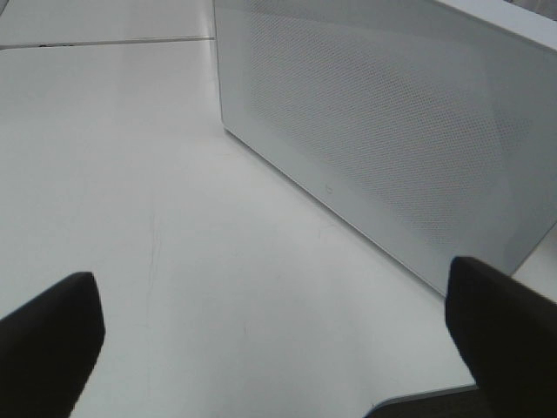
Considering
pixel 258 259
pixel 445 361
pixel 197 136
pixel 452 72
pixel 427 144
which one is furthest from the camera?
pixel 197 136

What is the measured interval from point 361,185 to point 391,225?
0.048 meters

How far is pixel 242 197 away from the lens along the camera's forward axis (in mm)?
489

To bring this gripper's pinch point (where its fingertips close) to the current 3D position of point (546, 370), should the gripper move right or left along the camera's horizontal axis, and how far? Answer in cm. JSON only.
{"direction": "right", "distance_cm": 5.2}

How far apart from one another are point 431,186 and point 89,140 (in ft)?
1.370

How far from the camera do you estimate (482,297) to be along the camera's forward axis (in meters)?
0.104

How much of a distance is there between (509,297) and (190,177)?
442 millimetres

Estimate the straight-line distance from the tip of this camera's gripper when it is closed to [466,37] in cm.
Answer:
21.6

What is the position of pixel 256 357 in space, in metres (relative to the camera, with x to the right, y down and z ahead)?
(-0.018, 0.144, 0.371)

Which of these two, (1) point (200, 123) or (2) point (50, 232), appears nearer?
(2) point (50, 232)

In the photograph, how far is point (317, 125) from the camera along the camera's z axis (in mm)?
409

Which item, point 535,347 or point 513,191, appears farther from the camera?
point 513,191

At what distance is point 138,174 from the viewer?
509 millimetres

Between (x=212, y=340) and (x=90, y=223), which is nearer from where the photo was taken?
(x=212, y=340)

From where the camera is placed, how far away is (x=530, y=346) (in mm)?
87

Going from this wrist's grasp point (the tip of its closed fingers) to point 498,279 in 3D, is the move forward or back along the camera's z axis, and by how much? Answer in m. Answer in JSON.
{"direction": "back", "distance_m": 0.018}

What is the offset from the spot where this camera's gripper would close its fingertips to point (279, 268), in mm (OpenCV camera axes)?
(3, 47, 308)

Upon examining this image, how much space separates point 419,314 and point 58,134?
476 millimetres

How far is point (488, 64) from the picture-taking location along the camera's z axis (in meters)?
0.256

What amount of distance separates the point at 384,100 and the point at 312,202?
18.1 centimetres

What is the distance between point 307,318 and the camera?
1.295 feet

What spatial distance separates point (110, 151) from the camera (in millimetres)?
535

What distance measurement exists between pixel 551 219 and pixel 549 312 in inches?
8.91

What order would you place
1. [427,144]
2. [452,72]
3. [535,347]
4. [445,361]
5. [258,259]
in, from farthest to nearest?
[258,259], [445,361], [427,144], [452,72], [535,347]

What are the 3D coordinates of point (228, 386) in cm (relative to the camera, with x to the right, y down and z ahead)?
(-4.0, 16.1, 35.5)

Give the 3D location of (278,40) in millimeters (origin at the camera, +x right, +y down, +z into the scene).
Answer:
(1, -134, 386)

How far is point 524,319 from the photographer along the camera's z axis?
0.089 metres
